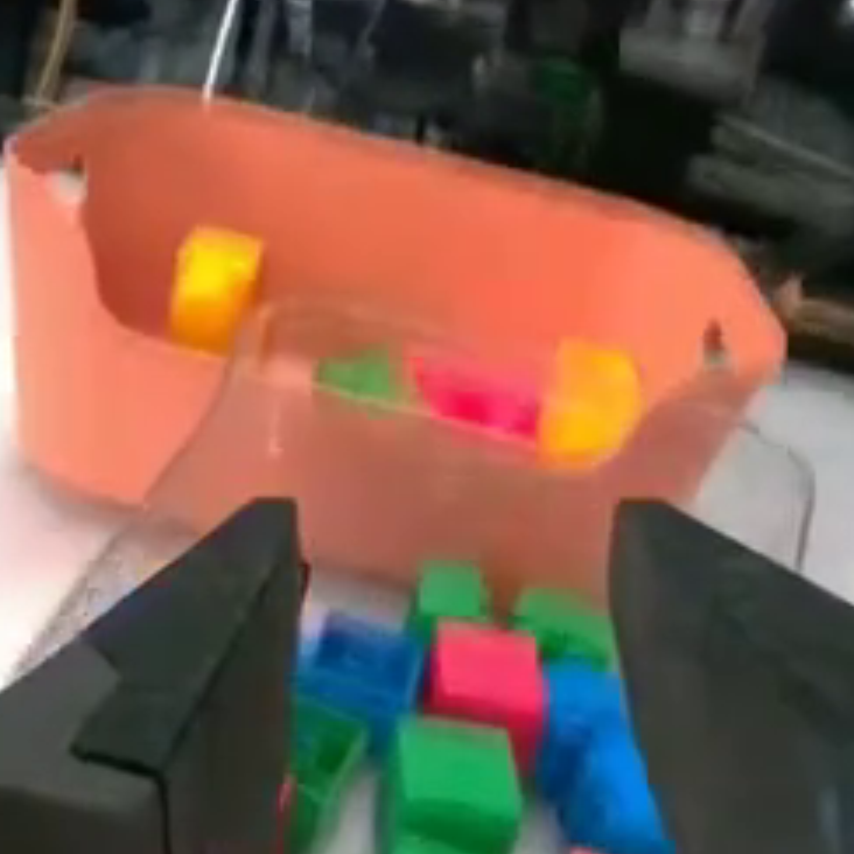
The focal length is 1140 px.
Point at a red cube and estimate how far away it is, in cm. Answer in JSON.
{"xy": [488, 677], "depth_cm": 32.9}
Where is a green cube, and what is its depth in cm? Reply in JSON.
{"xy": [572, 631], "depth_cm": 35.7}
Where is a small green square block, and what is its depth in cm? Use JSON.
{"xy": [323, 733], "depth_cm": 31.0}
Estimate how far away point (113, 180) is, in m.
0.535
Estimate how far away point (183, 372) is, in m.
0.384
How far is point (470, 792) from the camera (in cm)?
28.4
